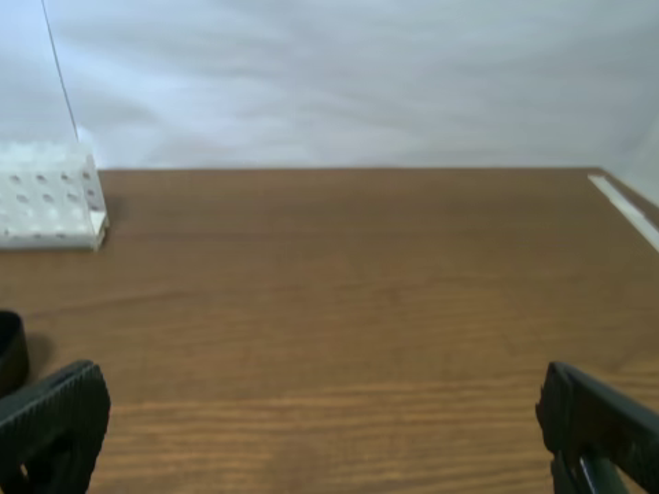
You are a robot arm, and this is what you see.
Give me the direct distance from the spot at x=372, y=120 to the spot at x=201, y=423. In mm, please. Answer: about 458 millimetres
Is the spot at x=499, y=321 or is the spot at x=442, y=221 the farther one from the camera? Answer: the spot at x=442, y=221
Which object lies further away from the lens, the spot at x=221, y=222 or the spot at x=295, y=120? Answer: the spot at x=295, y=120
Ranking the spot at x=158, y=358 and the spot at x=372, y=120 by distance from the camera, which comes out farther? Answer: the spot at x=372, y=120
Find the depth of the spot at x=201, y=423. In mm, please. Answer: about 301 millimetres
